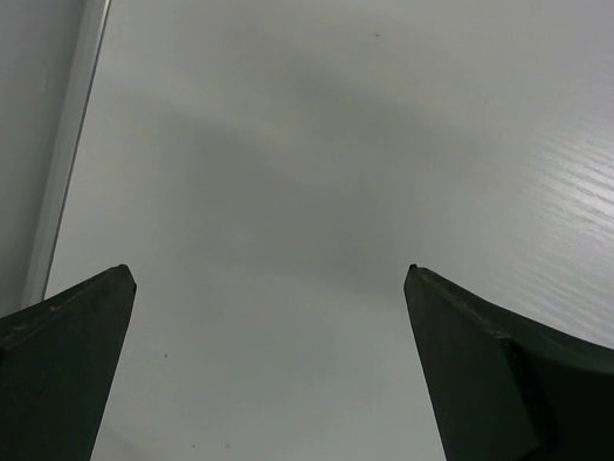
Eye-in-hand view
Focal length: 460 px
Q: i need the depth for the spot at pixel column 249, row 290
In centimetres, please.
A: 26.4 cm
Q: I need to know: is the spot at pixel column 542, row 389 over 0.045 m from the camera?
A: Yes
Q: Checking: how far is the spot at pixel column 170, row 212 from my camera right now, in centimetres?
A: 27.4 cm
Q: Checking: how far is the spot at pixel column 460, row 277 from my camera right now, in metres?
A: 0.222 m
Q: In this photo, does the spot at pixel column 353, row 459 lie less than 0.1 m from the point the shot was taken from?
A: No
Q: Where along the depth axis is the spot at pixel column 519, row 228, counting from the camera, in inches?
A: 8.2 in
